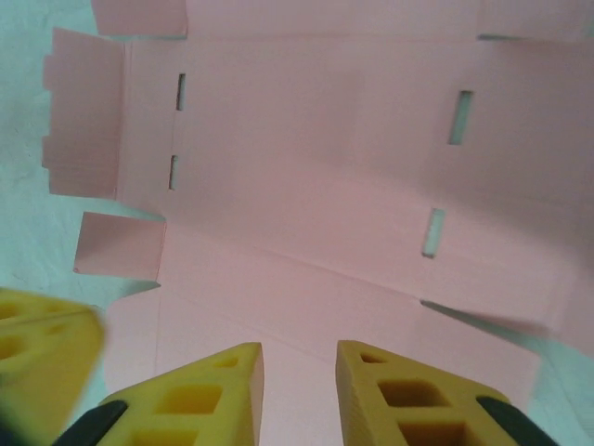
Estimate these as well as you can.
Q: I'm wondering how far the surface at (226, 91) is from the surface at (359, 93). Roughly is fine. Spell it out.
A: Seven centimetres.
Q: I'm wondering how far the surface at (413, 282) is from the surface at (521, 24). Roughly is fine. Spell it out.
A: Ten centimetres.
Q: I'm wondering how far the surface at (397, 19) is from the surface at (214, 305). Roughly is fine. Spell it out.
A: Sixteen centimetres.
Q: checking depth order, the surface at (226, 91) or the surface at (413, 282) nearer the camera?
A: The surface at (413, 282).
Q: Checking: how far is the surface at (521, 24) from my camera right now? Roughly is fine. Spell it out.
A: Thirteen centimetres.
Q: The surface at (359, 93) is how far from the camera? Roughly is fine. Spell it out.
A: Fifteen centimetres.
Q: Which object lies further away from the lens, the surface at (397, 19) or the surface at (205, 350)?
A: The surface at (205, 350).
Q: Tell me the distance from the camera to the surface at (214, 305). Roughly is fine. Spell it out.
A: Twenty centimetres.
